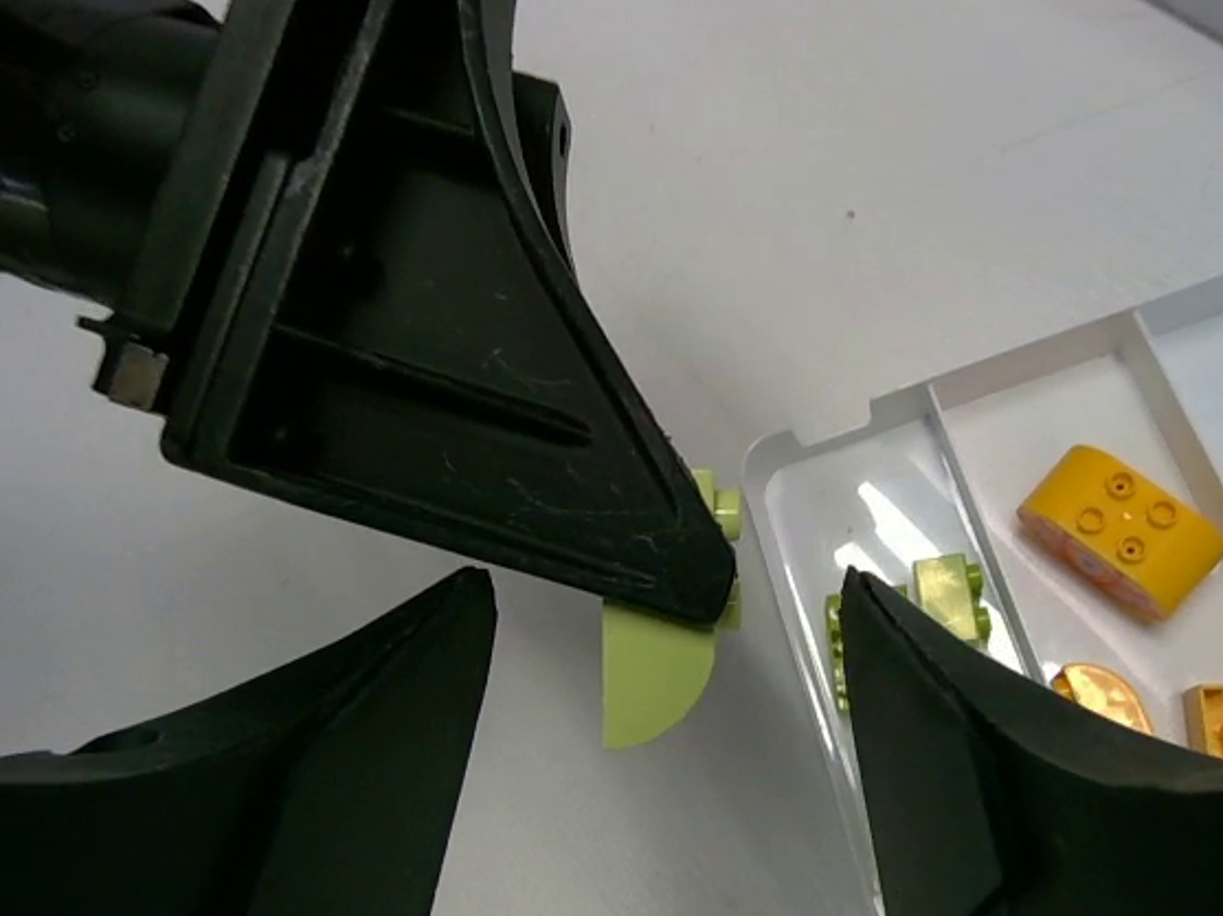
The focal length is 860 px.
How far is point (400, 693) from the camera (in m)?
0.103
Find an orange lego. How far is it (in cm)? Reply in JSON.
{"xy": [1145, 545], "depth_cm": 28.5}
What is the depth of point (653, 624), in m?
0.142
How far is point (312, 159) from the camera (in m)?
0.125
